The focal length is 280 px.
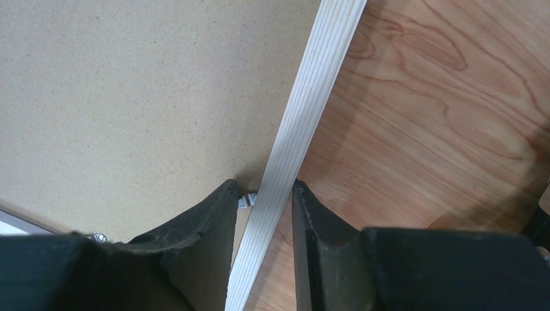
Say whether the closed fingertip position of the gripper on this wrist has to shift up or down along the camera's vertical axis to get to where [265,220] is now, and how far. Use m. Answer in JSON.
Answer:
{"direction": "down", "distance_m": 0.019}

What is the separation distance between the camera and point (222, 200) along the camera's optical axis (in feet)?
0.361

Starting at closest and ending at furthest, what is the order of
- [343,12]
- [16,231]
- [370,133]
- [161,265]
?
[161,265]
[343,12]
[370,133]
[16,231]

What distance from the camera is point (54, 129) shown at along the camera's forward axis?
0.165 metres

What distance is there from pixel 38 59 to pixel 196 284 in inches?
6.15

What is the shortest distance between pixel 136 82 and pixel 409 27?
0.427 feet

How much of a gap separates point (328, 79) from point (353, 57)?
0.016m

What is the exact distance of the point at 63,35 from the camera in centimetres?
14.0

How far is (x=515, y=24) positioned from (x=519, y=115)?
0.122ft

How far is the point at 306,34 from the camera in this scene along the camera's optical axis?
119mm

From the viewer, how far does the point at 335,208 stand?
156 millimetres

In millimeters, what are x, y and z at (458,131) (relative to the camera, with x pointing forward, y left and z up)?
(125, -85, 10)

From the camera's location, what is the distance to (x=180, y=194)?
0.166 meters

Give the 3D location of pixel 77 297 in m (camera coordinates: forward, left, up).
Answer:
(0.033, 0.023, -0.017)

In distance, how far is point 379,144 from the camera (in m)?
0.136

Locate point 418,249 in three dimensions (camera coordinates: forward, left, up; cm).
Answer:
(3.2, -1.7, -1.1)

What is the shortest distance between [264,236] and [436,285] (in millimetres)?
135

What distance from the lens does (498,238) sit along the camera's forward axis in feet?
0.108

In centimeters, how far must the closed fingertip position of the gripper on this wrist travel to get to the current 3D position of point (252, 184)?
0.7

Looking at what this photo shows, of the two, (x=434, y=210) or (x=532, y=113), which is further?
(x=434, y=210)

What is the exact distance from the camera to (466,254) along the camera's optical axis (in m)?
0.032

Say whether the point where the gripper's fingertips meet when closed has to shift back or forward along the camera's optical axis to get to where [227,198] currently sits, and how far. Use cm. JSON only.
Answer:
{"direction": "back", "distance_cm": 3.4}

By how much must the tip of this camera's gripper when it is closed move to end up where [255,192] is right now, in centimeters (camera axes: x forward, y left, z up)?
(0.5, 0.3, -0.3)

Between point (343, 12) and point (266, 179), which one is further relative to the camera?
point (266, 179)

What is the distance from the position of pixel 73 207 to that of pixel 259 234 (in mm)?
133

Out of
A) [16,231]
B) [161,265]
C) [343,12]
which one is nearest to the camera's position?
[161,265]

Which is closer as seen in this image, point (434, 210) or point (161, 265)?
point (161, 265)
